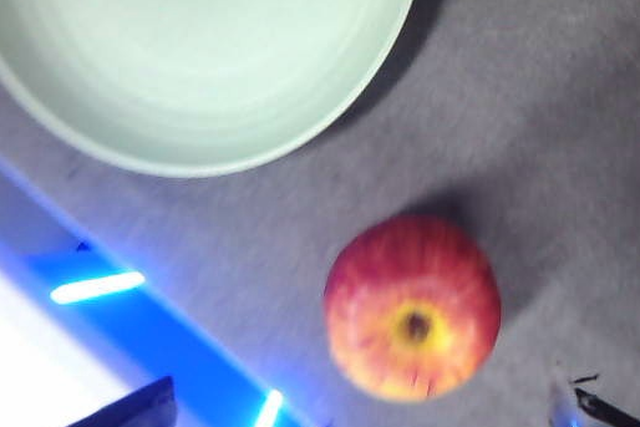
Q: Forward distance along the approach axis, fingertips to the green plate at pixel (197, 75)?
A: Roughly 15.5 cm
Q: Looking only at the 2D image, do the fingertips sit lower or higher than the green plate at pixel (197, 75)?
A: Lower
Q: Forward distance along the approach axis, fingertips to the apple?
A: Roughly 7.5 cm
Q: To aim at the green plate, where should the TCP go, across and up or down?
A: Left 7.6 cm, then up 6.9 cm
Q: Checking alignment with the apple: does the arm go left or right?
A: Right
